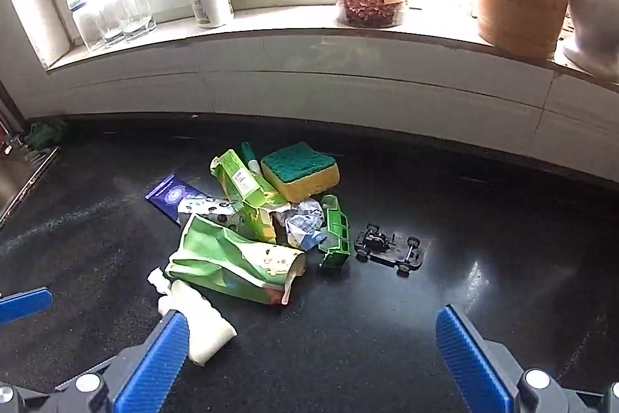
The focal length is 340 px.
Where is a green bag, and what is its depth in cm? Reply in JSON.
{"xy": [213, 256], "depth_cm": 32.5}
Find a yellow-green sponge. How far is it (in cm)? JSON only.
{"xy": [299, 172], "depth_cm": 35.5}
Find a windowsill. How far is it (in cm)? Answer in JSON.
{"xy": [313, 21], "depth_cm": 34.1}
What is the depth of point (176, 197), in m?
0.422
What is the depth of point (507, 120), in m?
0.329
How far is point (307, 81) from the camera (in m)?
0.389
